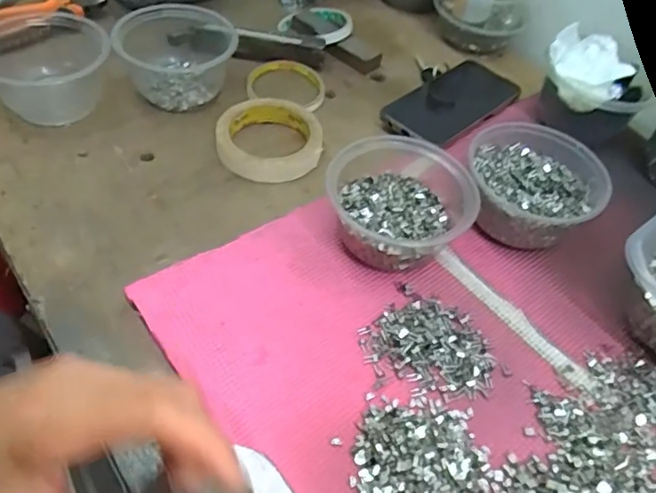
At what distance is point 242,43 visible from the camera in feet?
2.069

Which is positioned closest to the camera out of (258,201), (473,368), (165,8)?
(473,368)

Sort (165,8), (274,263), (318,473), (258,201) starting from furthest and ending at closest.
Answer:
(165,8), (258,201), (274,263), (318,473)

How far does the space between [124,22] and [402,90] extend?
28.8 cm

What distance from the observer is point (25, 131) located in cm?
53.0

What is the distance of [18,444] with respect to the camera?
21.0 centimetres

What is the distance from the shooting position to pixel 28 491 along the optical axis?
0.701 feet

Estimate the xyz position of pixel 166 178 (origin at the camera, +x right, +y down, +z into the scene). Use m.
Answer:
(-0.144, -0.061, 0.517)

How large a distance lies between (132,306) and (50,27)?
0.359m

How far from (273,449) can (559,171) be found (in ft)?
1.112

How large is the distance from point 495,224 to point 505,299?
0.202 feet

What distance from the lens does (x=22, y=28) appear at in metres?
0.592

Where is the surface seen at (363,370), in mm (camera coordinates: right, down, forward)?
(25, 87, 405)

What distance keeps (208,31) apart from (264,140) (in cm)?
15.4

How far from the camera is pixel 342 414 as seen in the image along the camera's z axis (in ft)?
1.252

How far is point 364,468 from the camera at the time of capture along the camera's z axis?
0.357 metres

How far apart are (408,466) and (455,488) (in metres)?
0.031

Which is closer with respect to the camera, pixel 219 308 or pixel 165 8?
pixel 219 308

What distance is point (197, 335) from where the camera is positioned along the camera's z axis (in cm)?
40.9

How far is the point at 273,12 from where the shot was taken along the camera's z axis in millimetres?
730

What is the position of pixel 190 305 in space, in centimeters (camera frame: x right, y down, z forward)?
(-10.0, 4.3, 42.2)

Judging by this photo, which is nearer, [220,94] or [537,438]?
[537,438]
